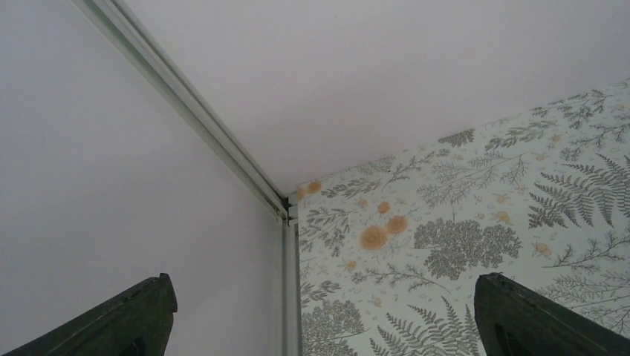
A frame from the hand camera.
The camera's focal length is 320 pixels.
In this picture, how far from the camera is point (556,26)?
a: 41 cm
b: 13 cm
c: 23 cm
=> a
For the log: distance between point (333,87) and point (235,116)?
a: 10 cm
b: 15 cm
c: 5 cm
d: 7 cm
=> b
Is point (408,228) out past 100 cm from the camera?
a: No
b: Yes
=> a
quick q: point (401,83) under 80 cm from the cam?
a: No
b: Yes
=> b
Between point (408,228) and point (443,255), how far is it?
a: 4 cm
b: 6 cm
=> b
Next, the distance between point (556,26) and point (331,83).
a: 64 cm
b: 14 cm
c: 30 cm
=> c
